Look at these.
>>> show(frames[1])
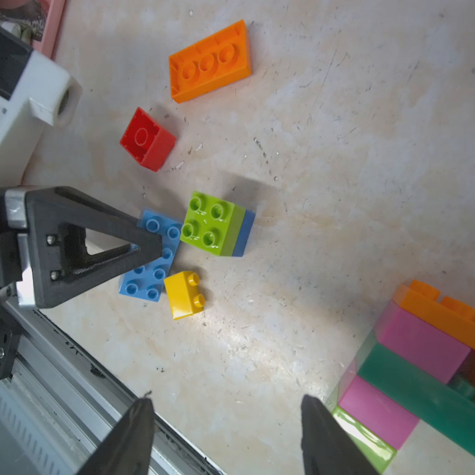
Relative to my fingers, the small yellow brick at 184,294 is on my left.
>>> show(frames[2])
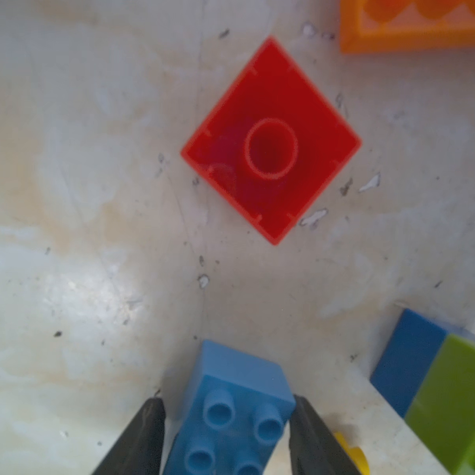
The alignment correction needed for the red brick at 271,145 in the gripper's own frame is 0.011 m to the right and 0.079 m up.
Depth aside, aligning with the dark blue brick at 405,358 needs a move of 0.063 m to the right and 0.013 m up.
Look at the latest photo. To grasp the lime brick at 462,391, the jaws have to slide right.
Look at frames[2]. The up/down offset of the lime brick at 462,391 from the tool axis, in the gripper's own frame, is 0.019 m up.
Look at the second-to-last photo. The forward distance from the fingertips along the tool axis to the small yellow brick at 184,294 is 0.101 m.
